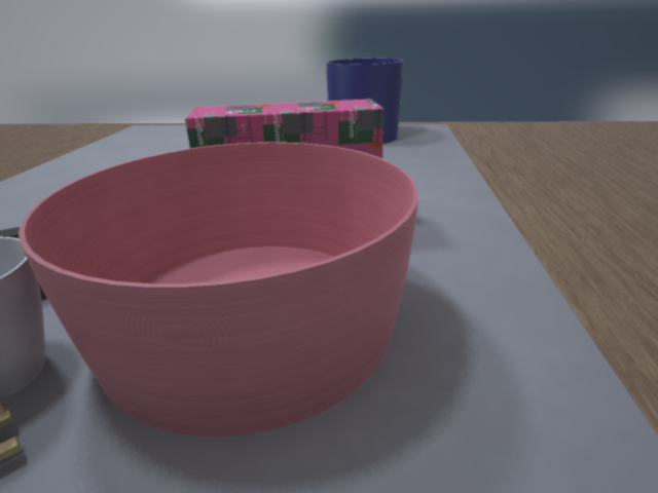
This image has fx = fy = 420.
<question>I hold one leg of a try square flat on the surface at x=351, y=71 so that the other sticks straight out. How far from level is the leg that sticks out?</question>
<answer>About 0 degrees</answer>
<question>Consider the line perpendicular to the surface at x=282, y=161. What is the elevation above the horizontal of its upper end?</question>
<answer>About 3 degrees</answer>
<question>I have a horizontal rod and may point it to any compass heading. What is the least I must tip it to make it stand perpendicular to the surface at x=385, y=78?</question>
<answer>About 1 degree</answer>
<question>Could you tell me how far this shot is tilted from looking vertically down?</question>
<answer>About 62 degrees</answer>
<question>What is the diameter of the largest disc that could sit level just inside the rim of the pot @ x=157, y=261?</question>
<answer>About 0.22 m</answer>
